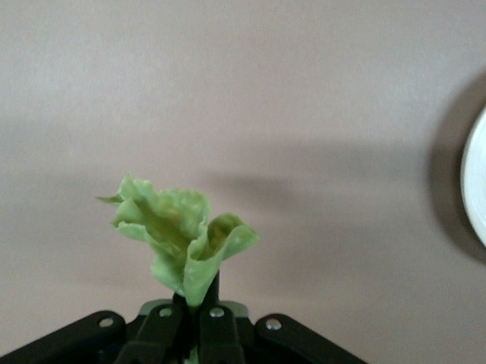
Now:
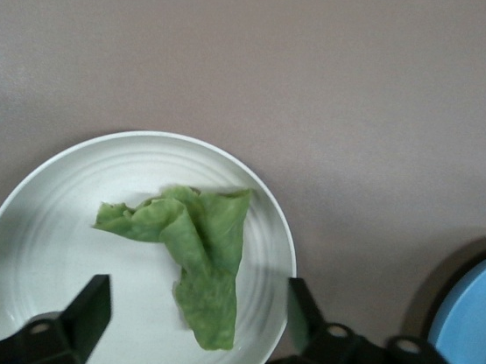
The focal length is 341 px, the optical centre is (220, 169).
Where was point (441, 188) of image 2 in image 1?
out of view
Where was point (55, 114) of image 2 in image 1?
[481, 48]
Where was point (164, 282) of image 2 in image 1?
out of view
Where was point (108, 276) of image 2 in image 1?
on the gripper
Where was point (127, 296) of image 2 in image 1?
out of view
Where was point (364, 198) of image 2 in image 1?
out of view
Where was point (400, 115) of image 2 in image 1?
out of view
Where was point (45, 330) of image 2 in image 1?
on the gripper
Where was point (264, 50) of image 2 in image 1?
out of view
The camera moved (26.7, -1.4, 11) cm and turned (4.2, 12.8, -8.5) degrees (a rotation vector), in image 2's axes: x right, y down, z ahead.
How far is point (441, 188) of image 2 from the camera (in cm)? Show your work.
In image 1: out of view, so can't triangulate
Estimated depth: about 27.7 cm
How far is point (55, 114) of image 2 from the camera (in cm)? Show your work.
In image 1: (481, 48)
Lens distortion: small
With the camera's turn undone = (481, 48) rotated by (-4.2, -12.8, 8.5) degrees = (384, 118)
Disparity in x = 384 - 55 = 329 px
Pixels from centre = 384 - 220 = 164 px
Depth = (focal length * move right - pixels from centre * move ahead) / disparity = (341 * 26.7 - 164 * 11) / 329 = (9104.7 - 1804) / 329 = 7300.7 / 329 = 22.2 cm
